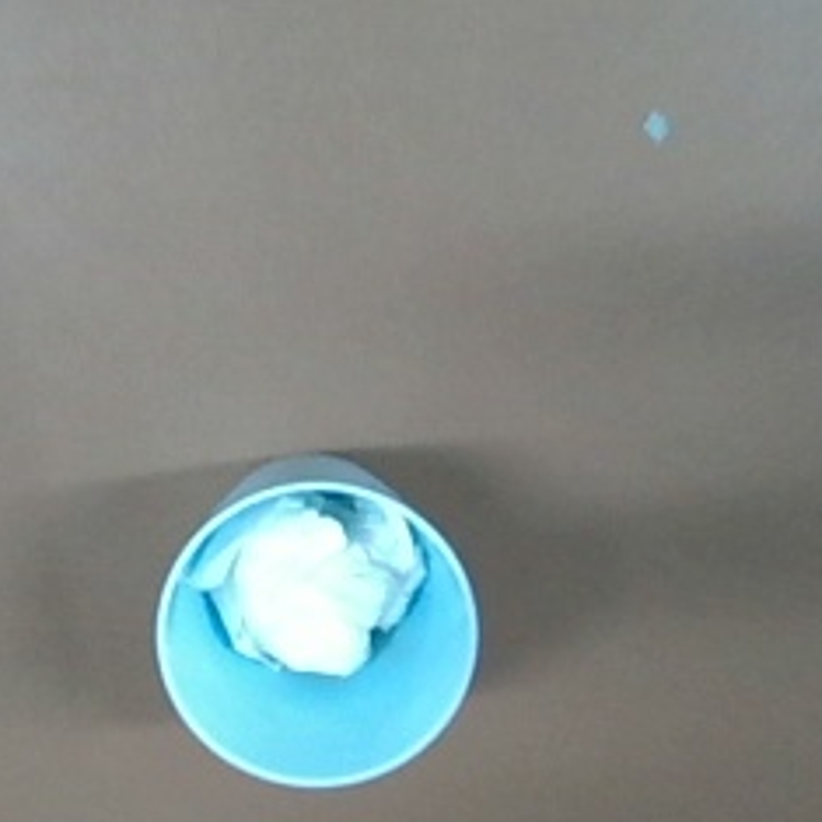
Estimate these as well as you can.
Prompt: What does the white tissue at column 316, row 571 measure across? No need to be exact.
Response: 6 centimetres

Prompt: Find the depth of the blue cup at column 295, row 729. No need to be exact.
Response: 36 centimetres

